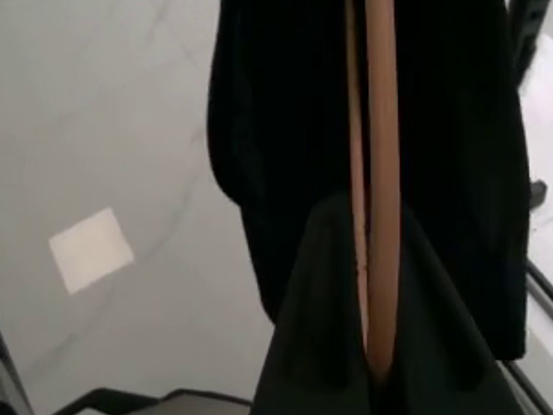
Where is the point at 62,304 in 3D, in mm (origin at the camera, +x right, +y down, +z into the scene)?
(-424, 193, 1194)

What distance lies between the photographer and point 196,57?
4.944 ft

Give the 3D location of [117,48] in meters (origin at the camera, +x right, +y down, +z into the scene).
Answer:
(-0.405, -0.406, 1.543)

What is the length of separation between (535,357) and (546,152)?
1.536 feet

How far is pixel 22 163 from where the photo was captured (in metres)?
1.380

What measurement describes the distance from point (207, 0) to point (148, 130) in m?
0.435

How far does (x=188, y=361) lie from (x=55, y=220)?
1.454 ft

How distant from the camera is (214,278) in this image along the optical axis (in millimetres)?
1199

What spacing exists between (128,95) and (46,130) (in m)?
0.207

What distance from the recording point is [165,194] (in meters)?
1.311

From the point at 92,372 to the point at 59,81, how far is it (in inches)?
29.52

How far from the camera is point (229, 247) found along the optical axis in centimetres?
123.3

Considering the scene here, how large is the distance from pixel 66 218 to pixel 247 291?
1.436ft

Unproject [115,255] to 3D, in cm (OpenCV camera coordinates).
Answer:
(-33.2, 9.9, 124.5)

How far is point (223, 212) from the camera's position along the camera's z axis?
4.172 ft

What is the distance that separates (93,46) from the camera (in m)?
1.553

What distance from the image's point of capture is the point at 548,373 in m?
1.046

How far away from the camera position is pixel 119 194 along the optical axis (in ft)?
4.328
